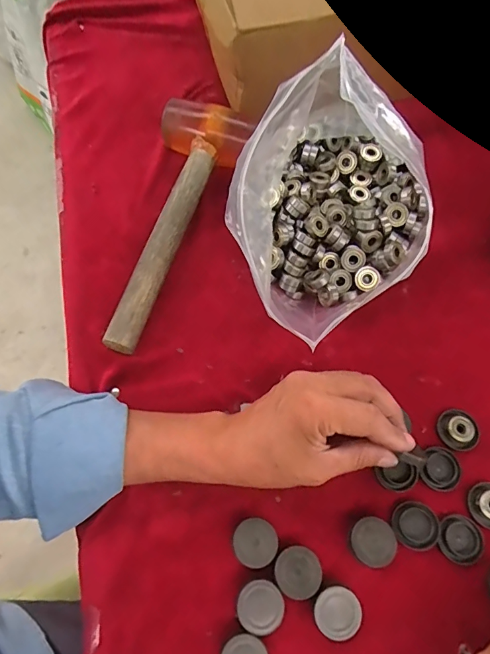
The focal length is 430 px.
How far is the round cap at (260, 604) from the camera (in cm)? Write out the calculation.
Edge pixels: (260, 579), (260, 636)
Actual span ≈ 4.0 cm
Span in pixels = 636 - 579 = 57 px
Depth = focal length × actual span / span in pixels = 430 × 4.0 / 57 = 30.2 cm
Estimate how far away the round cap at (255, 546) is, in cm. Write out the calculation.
Edge pixels: (255, 517), (255, 569)
Actual span ≈ 3.9 cm
Span in pixels = 569 - 517 = 52 px
Depth = focal length × actual span / span in pixels = 430 × 3.9 / 52 = 32.2 cm
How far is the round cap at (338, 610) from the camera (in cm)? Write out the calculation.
Edge pixels: (338, 585), (338, 642)
Actual span ≈ 4.0 cm
Span in pixels = 642 - 585 = 57 px
Depth = focal length × actual span / span in pixels = 430 × 4.0 / 57 = 30.2 cm
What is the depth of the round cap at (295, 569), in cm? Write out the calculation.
Edge pixels: (298, 545), (298, 601)
Actual span ≈ 4.1 cm
Span in pixels = 601 - 545 = 56 px
Depth = focal length × actual span / span in pixels = 430 × 4.1 / 56 = 31.5 cm
